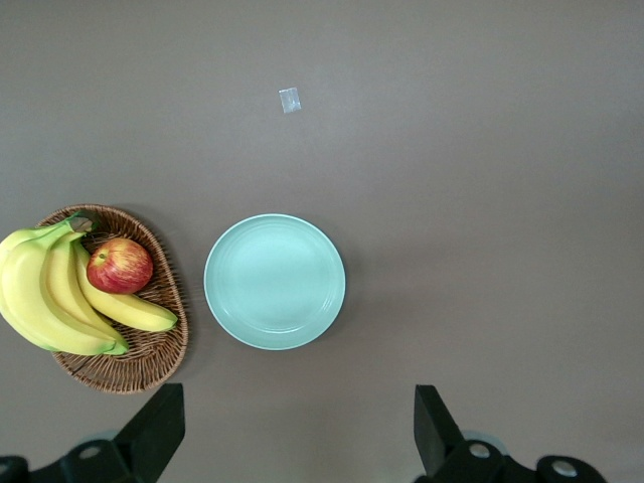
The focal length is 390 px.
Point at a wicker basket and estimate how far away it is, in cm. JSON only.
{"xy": [131, 366], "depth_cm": 58.1}
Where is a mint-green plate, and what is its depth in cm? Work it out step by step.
Pixel: (275, 282)
Opposite edges: (225, 232), (325, 332)
Span in the image = √((325 − 225)² + (332 − 232)²) = 141 px
Real span ≈ 19.9 cm
Distance from the camera = focal length × real span ÷ span in the image = 390 × 19.9 ÷ 141 = 55.0 cm
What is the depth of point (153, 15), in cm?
50.5
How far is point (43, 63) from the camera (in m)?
0.516
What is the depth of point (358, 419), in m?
0.611
